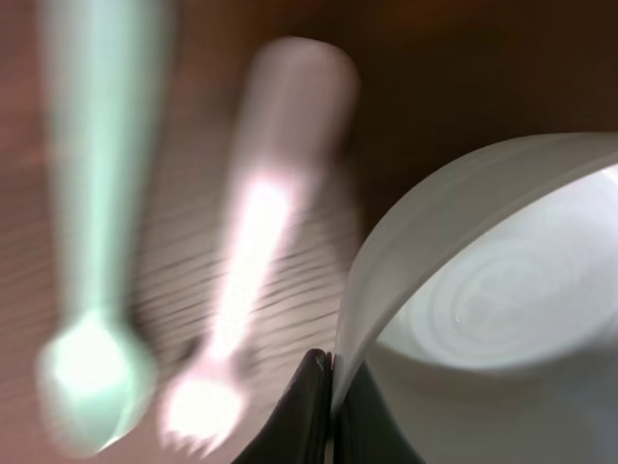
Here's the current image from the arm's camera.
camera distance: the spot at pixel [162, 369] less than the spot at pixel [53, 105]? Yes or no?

No

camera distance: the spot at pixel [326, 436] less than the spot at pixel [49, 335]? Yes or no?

Yes

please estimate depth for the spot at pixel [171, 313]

The spot at pixel [171, 313] sits 15.2 centimetres from the camera.

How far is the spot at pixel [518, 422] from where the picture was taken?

Judging by eye, the spot at pixel [518, 422] is 14.7 centimetres from the camera.

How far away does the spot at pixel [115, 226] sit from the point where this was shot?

The spot at pixel [115, 226] has a depth from the camera of 14.0 centimetres.

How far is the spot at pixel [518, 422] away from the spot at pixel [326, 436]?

As the crow flies, the spot at pixel [518, 422] to the spot at pixel [326, 436] is 10.8 centimetres.

